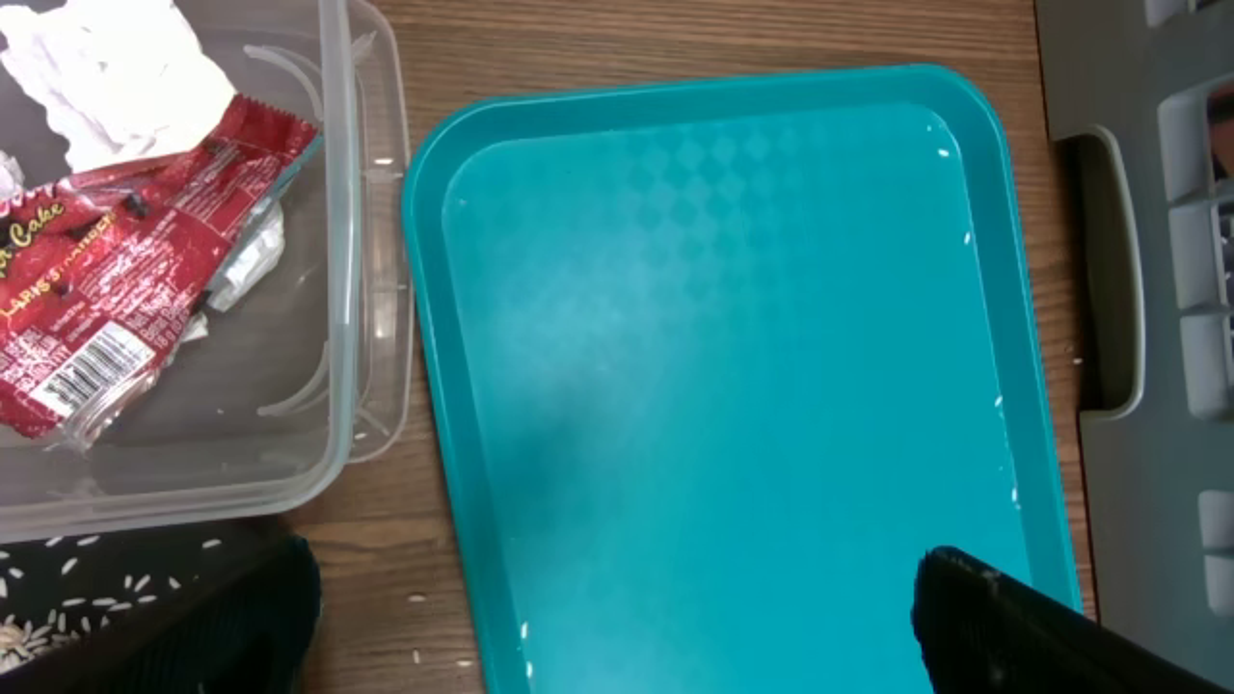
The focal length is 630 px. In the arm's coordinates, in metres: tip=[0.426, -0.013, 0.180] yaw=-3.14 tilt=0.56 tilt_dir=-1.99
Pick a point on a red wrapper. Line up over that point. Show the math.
Red wrapper: at (122, 234)
Where the gripper would land: (513, 444)
Gap right in the picture ≈ -0.131 m
Gap up in the picture ≈ 0.073 m
Picture right, in the arm's axes = (cos(yaw), sin(yaw)) = (cos(-3.14), sin(-3.14)) = (-1.000, -0.002)
Picture up, in the arm's axes = (-sin(yaw), cos(yaw)) = (0.002, -1.000)
Move = gap right × picture right + gap up × picture up = -0.131 × (-1.000, -0.002) + 0.073 × (0.002, -1.000) = (0.131, -0.073) m
Goal = tip + move = (0.426, -0.013) + (0.131, -0.073) = (0.557, -0.086) m
Length of the move = √(0.131² + (-0.073)²) = 0.150 m
Already lined up (within 0.02 m)? 0.150 ≥ 0.02, so no
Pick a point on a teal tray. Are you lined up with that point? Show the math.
Teal tray: at (718, 253)
Where the gripper would land: (513, 444)
Gap right in the picture ≈ 0.094 m
Gap up in the picture ≈ 0.088 m
Picture right, in the arm's axes = (cos(yaw), sin(yaw)) = (cos(-3.14), sin(-3.14)) = (-1.000, -0.002)
Picture up, in the arm's axes = (-sin(yaw), cos(yaw)) = (0.002, -1.000)
Move = gap right × picture right + gap up × picture up = 0.094 × (-1.000, -0.002) + 0.088 × (0.002, -1.000) = (-0.094, -0.088) m
Goal = tip + move = (0.426, -0.013) + (-0.094, -0.088) = (0.332, -0.101) m
Length of the move = √((-0.094)² + (-0.088)²) = 0.129 m
Lined up (within 0.02 m)? 0.129 ≥ 0.02, so no
